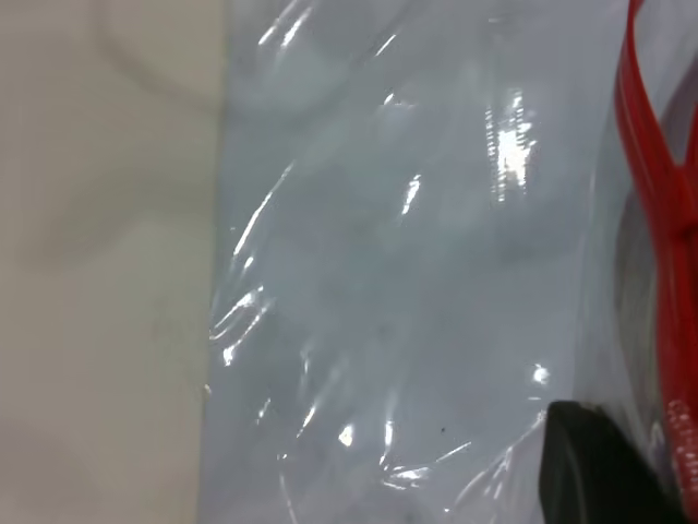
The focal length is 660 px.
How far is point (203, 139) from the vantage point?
0.955ft

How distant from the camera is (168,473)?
0.842 feet

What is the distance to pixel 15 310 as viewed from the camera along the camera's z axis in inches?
12.09

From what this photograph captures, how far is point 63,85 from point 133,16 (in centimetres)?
4.9

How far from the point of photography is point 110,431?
270mm

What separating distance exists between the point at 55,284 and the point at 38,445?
70 mm

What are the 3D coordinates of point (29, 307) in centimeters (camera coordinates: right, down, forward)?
(-14.2, 1.8, 30.4)

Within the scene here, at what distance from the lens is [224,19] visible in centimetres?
30.5

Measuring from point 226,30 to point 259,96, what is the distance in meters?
0.042

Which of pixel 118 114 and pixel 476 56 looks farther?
pixel 118 114

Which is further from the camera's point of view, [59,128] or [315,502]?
[59,128]

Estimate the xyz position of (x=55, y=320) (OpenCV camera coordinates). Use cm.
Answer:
(-12.8, 2.3, 29.6)

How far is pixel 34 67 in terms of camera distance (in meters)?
0.347

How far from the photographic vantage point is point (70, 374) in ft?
0.936

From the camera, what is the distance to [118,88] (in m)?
0.319

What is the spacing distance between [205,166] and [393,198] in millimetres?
99
